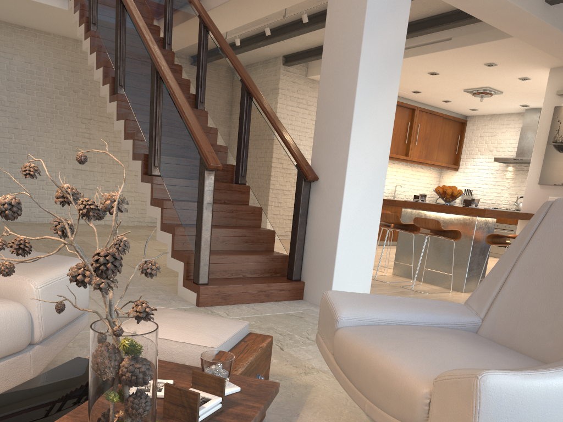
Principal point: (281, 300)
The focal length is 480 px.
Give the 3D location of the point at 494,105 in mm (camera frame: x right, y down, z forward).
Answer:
(4013, -3666, 9029)

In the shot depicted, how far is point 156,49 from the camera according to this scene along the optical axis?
4.10 meters

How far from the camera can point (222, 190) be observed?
457 centimetres

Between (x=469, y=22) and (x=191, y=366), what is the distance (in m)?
5.59

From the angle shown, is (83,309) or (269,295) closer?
(83,309)

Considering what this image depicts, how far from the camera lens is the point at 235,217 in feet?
14.6

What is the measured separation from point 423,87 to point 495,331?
7395 mm

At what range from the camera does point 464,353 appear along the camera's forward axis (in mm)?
1649

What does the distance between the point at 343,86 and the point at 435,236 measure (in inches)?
78.5

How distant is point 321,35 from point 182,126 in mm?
3983

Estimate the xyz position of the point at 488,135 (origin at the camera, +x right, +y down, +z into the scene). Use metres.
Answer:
(4.31, -3.43, 9.97)

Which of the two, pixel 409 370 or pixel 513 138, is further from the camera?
pixel 513 138

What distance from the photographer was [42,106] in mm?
7417

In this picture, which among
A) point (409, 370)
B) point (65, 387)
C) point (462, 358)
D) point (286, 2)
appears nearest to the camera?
point (65, 387)

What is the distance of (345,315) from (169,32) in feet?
17.9

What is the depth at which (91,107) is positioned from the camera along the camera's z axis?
782 centimetres

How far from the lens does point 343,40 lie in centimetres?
360

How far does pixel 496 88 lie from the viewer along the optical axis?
7.74 m

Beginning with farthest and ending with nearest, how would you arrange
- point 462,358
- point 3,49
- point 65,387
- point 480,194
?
point 480,194, point 3,49, point 462,358, point 65,387

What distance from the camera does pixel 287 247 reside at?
4.22 m

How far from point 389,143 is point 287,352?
2055 millimetres

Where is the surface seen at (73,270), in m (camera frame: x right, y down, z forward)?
(-0.36, -0.05, 0.82)

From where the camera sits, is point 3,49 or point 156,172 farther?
point 3,49
